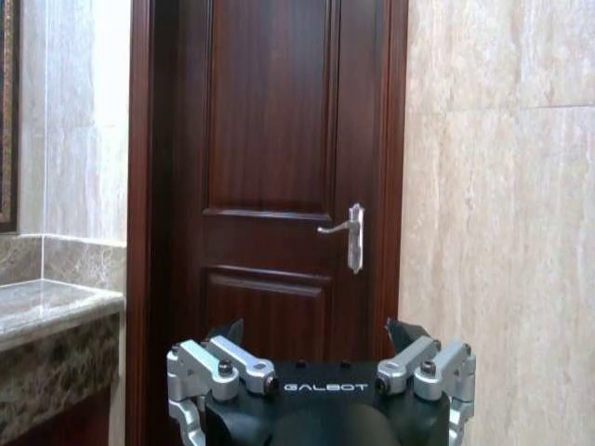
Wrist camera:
Operator: I'd like the distance from the camera to pixel column 218, row 283. A rough figure will do.
Robot: Roughly 0.99 m.
Operator: So how far away from us is pixel column 171, row 93 in this picture? A rough figure will do.
Robot: It's 1.00 m away.
Operator: How far into the scene is pixel column 314, row 285, counting from the camera? A rough figure will do.
Robot: Roughly 0.90 m.
Operator: depth from camera for pixel column 88, row 403
A rough figure will do.
Robot: 0.94 m, roughly.
